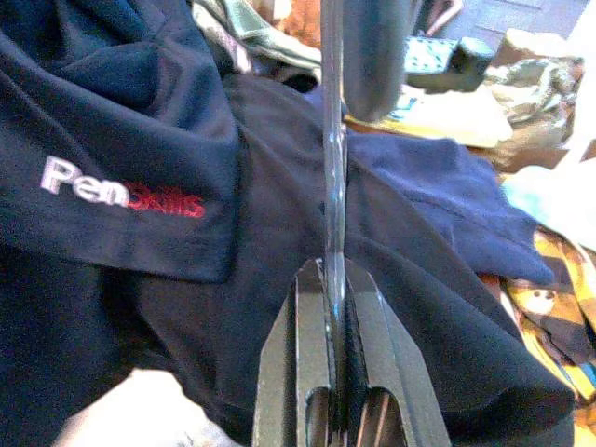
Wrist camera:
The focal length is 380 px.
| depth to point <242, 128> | 195 mm |
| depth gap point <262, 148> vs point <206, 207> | 31 mm |
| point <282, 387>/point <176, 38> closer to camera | Point <282, 387> |
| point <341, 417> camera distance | 73 mm |
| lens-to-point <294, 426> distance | 62 mm |
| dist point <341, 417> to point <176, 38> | 193 mm |
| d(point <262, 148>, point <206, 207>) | 48 mm |
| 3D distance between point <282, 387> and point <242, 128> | 151 mm |
